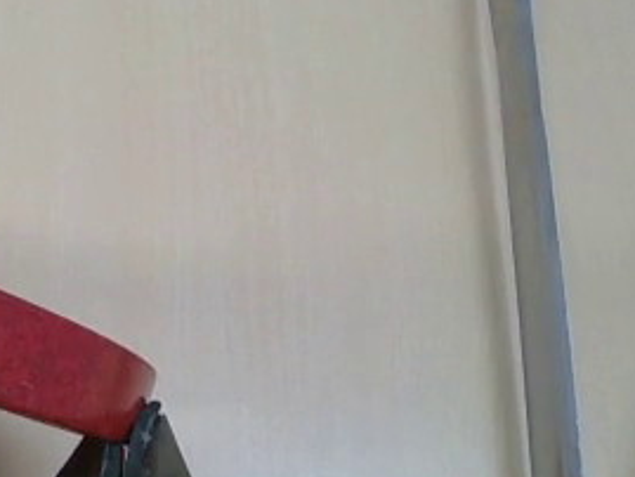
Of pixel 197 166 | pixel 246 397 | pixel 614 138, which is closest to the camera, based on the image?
pixel 246 397

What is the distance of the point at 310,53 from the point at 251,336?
3.83 inches

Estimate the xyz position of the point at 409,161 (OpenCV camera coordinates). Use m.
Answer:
(0.026, -0.022, 0.291)

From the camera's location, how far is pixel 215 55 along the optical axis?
289 millimetres

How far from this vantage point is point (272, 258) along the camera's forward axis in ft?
0.87

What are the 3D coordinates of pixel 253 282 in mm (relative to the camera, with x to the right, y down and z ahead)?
(-18, 12, 259)

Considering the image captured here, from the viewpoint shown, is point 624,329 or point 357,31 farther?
point 357,31

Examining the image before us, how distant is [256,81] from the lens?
0.29 m

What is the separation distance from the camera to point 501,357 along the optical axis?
270 millimetres

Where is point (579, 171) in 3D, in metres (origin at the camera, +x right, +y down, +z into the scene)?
(0.079, -0.020, 0.307)

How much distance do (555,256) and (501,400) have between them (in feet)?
0.16

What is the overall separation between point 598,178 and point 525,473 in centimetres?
10.0

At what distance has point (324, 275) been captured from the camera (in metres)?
0.27

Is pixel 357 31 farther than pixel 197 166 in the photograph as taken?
Yes

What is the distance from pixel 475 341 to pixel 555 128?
0.08 meters

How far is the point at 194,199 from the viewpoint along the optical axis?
0.870 ft

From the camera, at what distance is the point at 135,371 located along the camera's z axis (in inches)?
5.09

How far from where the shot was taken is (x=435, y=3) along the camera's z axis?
0.32 m

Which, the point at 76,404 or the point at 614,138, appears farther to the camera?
the point at 614,138

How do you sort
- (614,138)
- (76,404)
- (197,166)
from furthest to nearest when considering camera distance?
1. (614,138)
2. (197,166)
3. (76,404)

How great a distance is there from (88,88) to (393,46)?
0.324 feet

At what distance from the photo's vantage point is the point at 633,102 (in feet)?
1.07

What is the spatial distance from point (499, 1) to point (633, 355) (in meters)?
0.12
